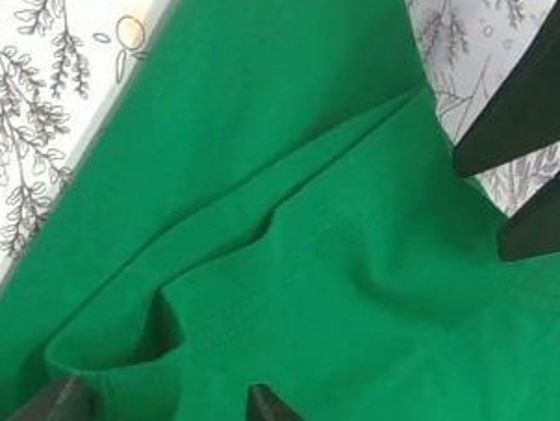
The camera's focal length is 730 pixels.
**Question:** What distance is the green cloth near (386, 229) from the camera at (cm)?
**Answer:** 22.7 cm.

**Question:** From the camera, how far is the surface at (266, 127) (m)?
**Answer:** 0.207 m.

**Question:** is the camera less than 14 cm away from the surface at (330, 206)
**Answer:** No.

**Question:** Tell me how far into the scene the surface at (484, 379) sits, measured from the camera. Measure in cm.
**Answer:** 29.2 cm.

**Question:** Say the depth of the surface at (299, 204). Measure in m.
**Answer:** 0.206 m.

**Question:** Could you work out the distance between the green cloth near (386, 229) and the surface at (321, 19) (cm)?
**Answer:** 6.4 cm.

